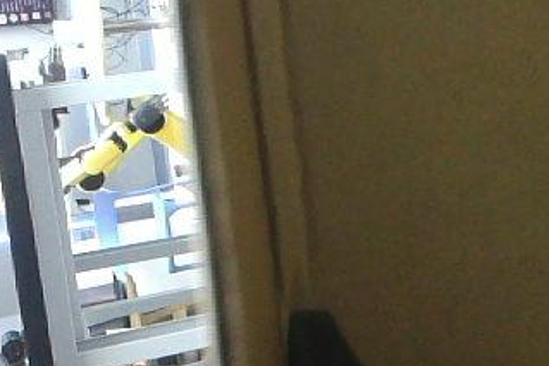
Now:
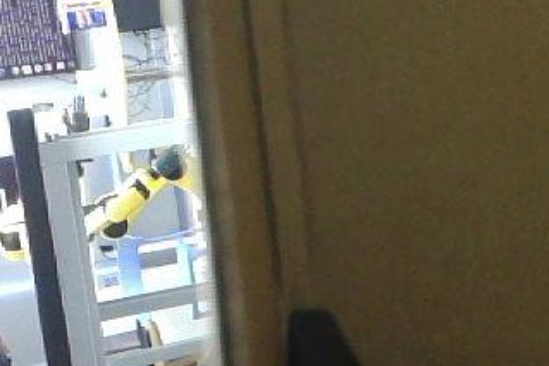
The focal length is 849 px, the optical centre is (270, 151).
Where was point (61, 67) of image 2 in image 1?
[36, 18]
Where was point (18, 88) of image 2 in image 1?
out of view
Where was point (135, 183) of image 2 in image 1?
[112, 135]
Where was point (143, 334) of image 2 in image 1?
[119, 287]
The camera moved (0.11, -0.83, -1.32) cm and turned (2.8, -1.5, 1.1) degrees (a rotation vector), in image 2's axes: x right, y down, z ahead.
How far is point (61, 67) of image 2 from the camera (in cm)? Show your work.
In image 1: (36, 18)
Lens distortion: small
Without the rotation = (36, 18) rotated by (-2.8, 1.5, -1.1) degrees = (59, 65)
Parallax in x = 59 - 61 = -2 px, too small to triangulate
Depth ≈ 444.9 cm
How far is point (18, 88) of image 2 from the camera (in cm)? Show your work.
In image 1: out of view, so can't triangulate
Depth ≈ 443.0 cm
